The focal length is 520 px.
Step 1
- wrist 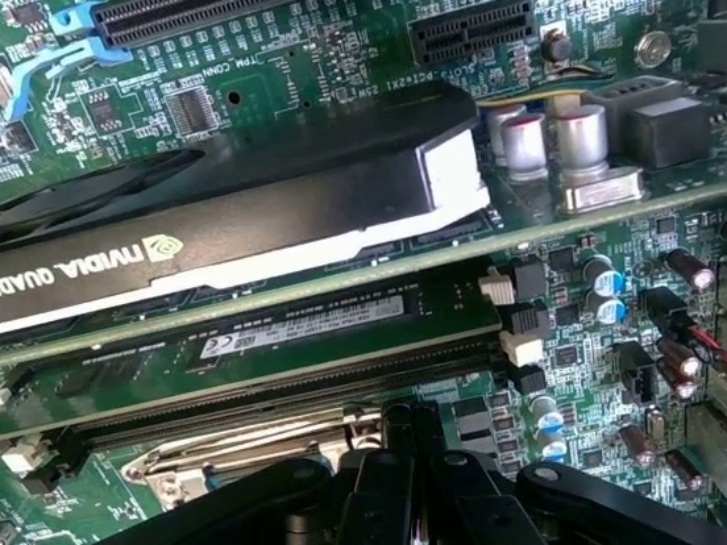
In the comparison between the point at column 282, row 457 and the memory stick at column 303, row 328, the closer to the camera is the memory stick at column 303, row 328.
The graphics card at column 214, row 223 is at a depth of 0.063 m.
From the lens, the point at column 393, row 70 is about 0.122 m away.
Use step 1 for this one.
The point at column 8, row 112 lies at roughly 0.108 m from the camera.
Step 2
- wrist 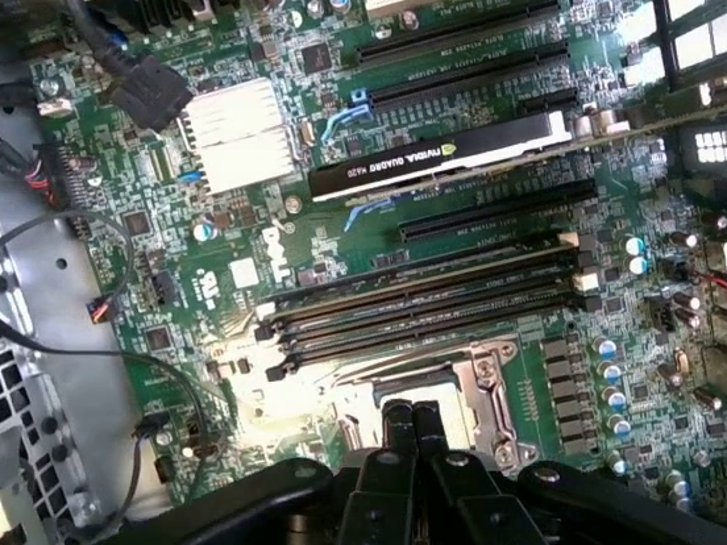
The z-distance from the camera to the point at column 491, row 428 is 0.256 m.
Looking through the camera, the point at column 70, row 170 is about 0.251 m away.
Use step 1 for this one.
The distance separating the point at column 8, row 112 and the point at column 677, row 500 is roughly 0.240 m.
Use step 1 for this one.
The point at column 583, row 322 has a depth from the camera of 0.154 m.
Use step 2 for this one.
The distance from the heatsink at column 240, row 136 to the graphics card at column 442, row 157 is 0.108 m.
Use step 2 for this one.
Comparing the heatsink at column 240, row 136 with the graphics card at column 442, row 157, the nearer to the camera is the graphics card.
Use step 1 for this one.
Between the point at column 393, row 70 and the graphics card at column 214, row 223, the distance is 0.077 m.
